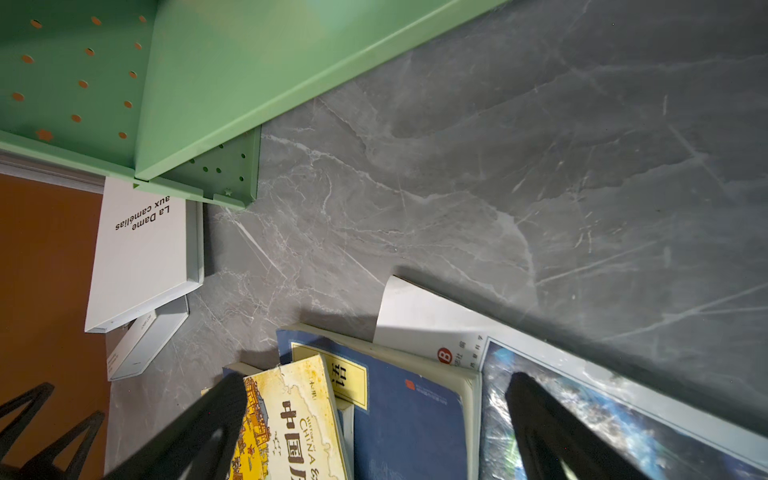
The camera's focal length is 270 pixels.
**To shove the thick white book seen at 148,261 toward the middle of the image, which side of it do you press on, left or right?**
Left

**Imagine looking back at the camera from the far side of the scene. Would the thick white book seen at 148,261 be on your right or left compared to the navy book seen at 409,412?**
Right

**If you read the image row by row starting at the bottom edge, which of the navy book seen at 409,412 or the thick white book seen at 148,261 comes up first?**
The navy book

**Which fits the blank to make this true, closer to or farther from: 'the navy book seen at 409,412 is ___ the camera than the thick white book seen at 148,261'?**
Closer to

